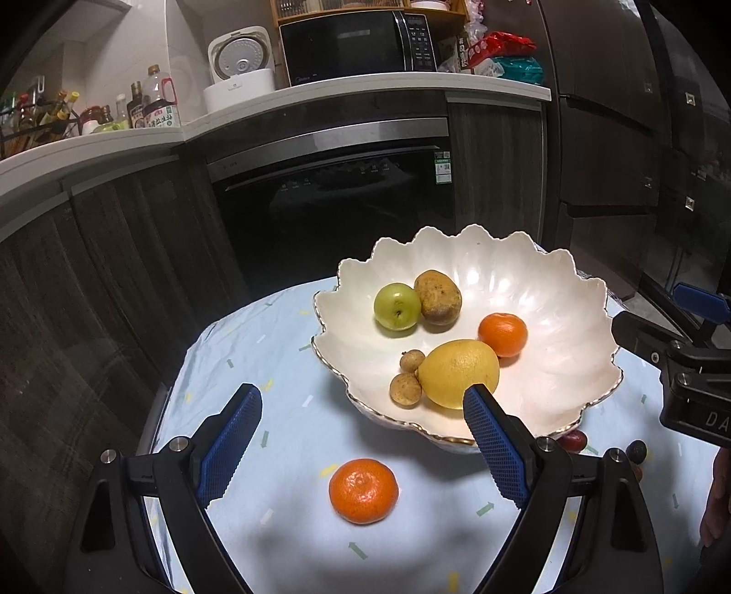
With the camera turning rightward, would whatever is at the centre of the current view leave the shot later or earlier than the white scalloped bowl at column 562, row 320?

Earlier

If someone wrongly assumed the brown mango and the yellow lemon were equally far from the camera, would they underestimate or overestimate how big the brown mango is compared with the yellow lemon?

Underestimate

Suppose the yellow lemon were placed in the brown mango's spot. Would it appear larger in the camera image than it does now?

No

